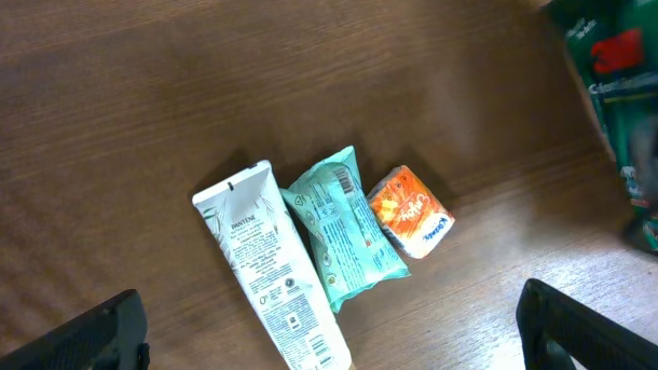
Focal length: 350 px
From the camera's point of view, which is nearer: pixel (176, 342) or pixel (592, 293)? Closer: pixel (176, 342)
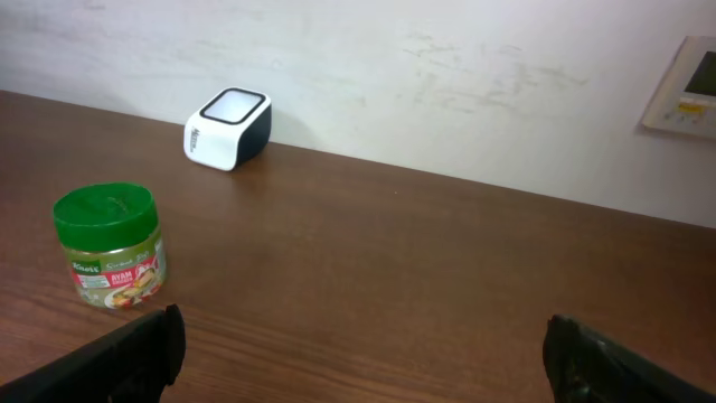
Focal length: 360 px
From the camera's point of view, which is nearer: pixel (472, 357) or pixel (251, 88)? Closer: pixel (472, 357)
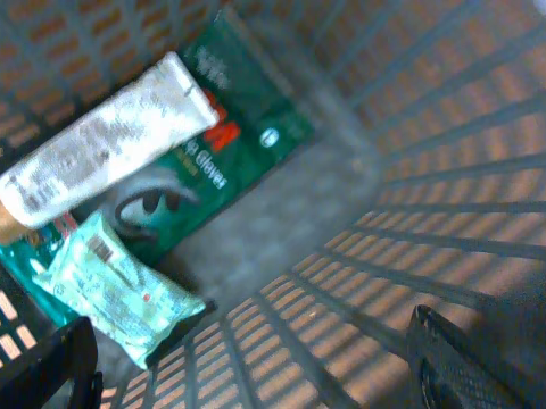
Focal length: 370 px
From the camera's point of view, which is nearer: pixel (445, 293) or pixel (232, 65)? Closer: pixel (445, 293)
